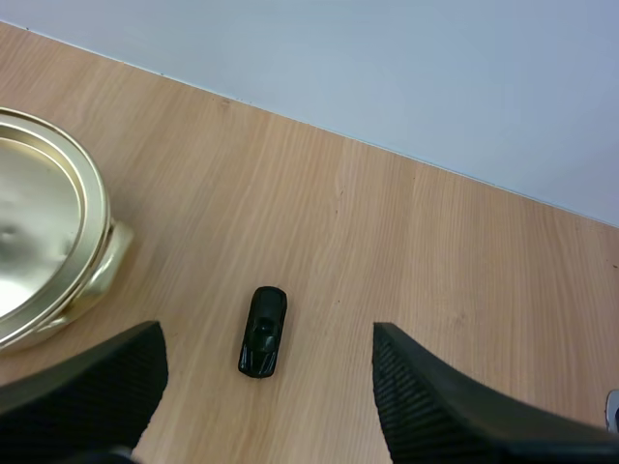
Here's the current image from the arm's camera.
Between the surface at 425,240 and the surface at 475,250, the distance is 2.1 inches.
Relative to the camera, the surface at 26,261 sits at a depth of 8.6 inches.
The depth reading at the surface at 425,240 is 14.5 inches.
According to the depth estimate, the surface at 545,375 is 13.1 inches from the camera.
